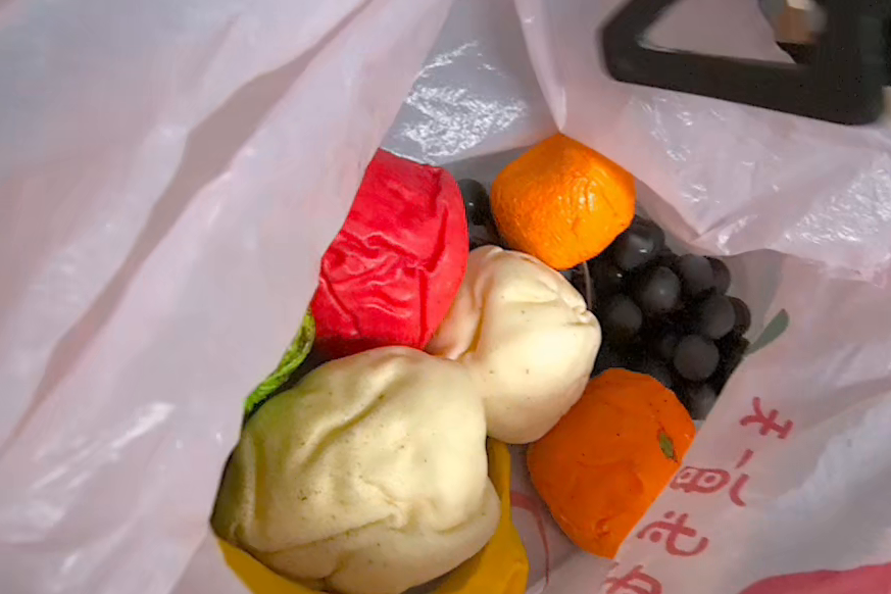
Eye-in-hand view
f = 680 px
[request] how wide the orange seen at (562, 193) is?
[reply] 4.2cm.
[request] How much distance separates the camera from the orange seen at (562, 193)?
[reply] 22.9cm.
